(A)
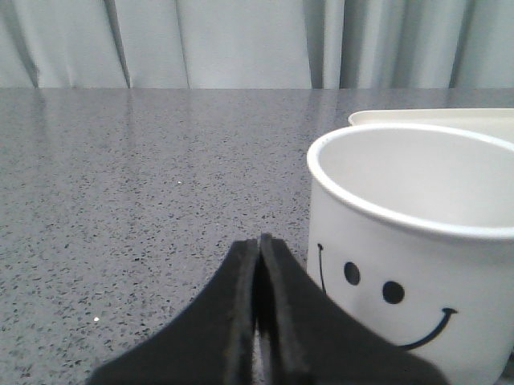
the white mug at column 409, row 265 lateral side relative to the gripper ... right
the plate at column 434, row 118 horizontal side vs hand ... right
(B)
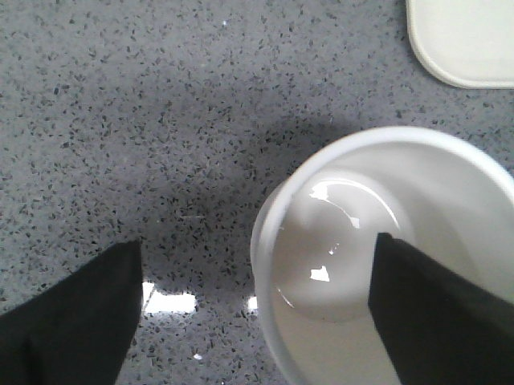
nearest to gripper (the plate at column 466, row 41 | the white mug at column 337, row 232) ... white mug
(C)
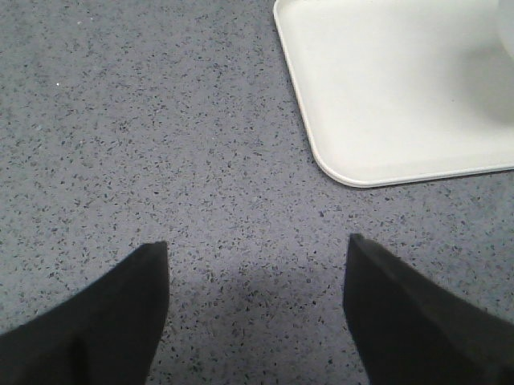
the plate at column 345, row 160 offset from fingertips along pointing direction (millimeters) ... 182
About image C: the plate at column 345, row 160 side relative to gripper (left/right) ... right
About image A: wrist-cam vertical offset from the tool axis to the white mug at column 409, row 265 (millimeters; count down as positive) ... -3
